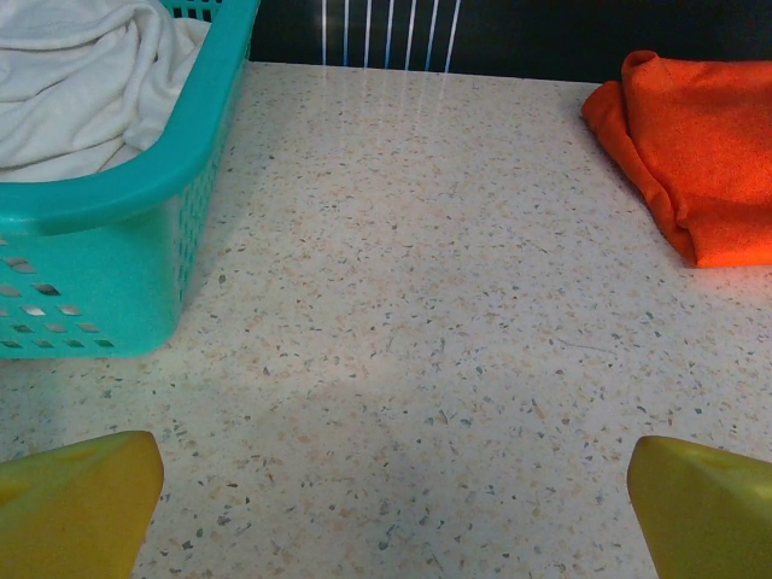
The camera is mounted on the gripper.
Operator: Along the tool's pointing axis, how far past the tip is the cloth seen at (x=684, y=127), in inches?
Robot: 9.5 inches
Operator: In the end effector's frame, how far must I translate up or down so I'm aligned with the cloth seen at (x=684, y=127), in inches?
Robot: 1.2 inches up
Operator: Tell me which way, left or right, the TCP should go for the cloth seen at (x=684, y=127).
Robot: Right
